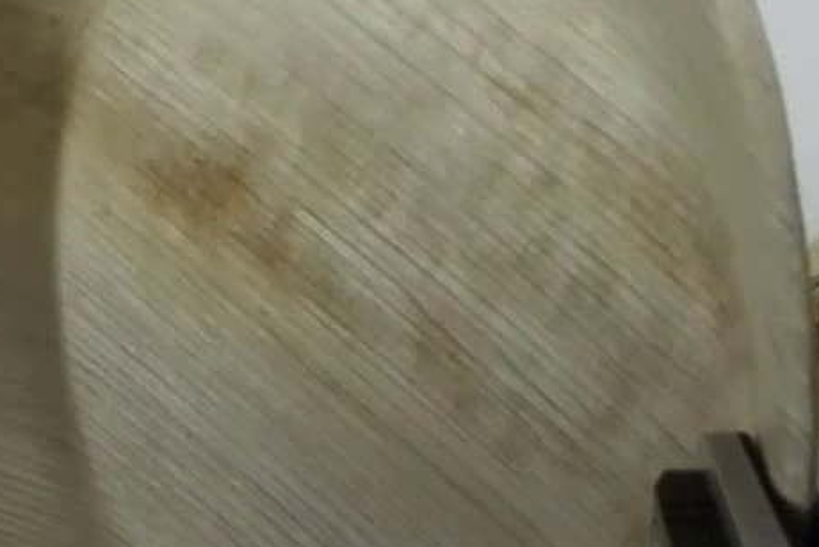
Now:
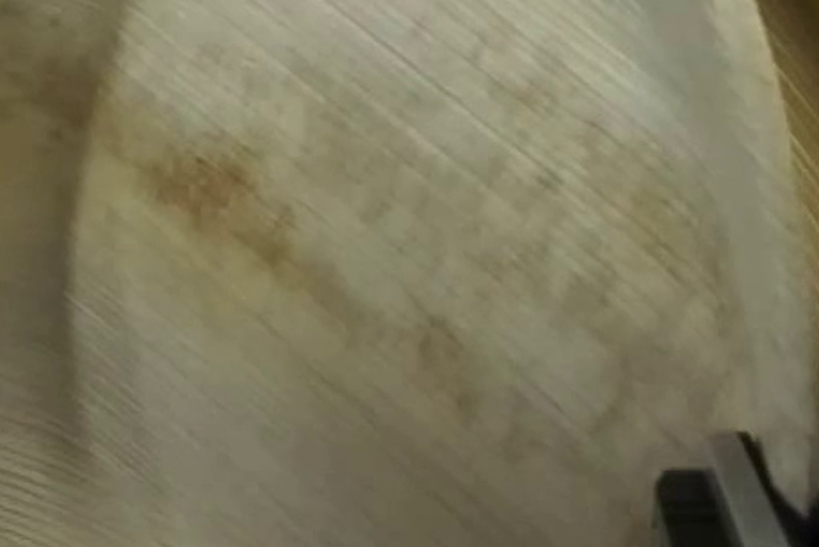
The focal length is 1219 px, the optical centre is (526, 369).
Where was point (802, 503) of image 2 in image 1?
on the gripper
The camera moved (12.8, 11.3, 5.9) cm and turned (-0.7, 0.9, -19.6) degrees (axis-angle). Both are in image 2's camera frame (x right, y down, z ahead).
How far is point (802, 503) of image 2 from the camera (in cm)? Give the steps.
Match in image 1: it moves with the camera, so can't triangulate
Estimated depth ≈ 15.0 cm
